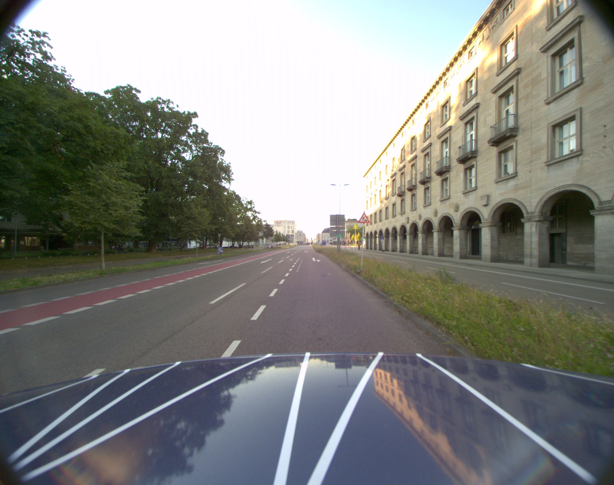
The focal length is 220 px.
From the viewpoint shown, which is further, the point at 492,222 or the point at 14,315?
the point at 492,222

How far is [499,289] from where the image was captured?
832 centimetres

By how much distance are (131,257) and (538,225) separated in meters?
33.4

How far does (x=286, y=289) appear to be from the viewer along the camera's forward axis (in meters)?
7.98

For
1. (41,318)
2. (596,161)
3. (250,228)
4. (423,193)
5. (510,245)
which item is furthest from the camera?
(250,228)

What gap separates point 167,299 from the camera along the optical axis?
6.85 m

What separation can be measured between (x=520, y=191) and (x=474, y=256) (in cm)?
1032

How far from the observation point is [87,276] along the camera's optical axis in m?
11.3

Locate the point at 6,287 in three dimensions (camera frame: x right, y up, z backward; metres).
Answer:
(-12.38, -1.76, -8.85)

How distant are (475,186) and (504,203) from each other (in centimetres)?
399

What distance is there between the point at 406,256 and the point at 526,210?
47.7 ft

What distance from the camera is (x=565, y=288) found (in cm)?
878

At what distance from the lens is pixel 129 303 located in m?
6.46

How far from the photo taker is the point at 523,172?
48.7 ft

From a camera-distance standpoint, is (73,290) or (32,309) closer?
(32,309)

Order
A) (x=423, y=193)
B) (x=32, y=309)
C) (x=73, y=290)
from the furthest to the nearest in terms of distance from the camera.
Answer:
(x=423, y=193) > (x=73, y=290) > (x=32, y=309)

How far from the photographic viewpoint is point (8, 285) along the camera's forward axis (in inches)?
369

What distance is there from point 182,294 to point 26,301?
496cm

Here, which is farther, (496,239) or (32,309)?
(496,239)

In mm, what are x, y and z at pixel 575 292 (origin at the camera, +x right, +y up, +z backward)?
(9762, -1735, -7862)

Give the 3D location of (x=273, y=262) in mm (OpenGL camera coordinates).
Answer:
(-3165, -1560, -19364)

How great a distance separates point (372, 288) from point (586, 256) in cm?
1772

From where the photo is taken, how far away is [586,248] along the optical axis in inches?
557
